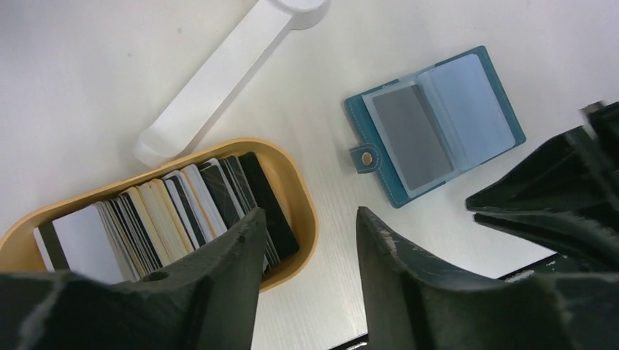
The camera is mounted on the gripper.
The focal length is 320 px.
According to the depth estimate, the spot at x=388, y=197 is 269 mm from the camera.
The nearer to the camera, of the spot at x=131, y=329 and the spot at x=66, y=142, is the spot at x=131, y=329.
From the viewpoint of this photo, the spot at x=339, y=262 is 260 mm away.
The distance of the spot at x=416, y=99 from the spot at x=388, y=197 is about 91 mm.
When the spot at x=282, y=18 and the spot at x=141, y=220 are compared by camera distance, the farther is the spot at x=282, y=18.
